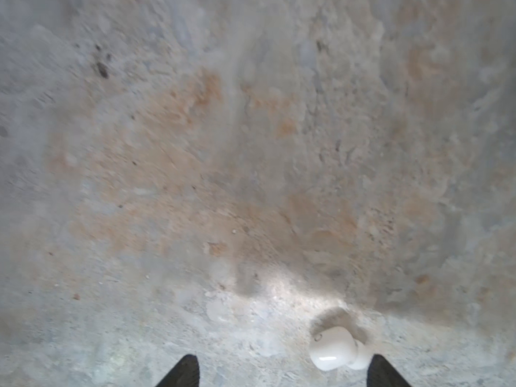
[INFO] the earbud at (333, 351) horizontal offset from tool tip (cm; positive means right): +2.5
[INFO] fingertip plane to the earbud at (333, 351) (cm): 2.0
